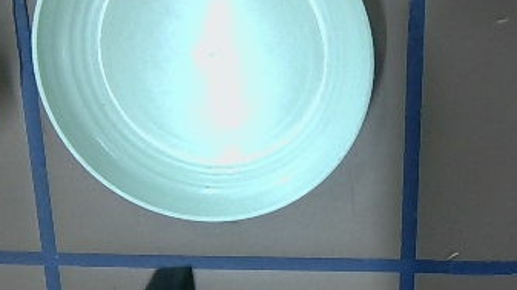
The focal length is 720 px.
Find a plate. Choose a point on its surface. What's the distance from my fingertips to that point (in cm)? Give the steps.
Where the fingertips would meet: pixel (410, 279), depth ≈ 15.9 cm
Plate: pixel (204, 49), depth ≈ 43.1 cm
Ahead = object depth - fingertip depth = 43.1 - 15.9 = 27.2 cm
Right of the fingertips ≈ -10.4 cm
Down from the fingertips ≈ -7.2 cm
Straight-line distance = √(ahead² + right² + down²) = √(27.2² + (-10.4)² + (-7.2)²) = 30.0 cm
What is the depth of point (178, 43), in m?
0.43
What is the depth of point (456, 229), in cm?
46.7
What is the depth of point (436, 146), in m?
0.45
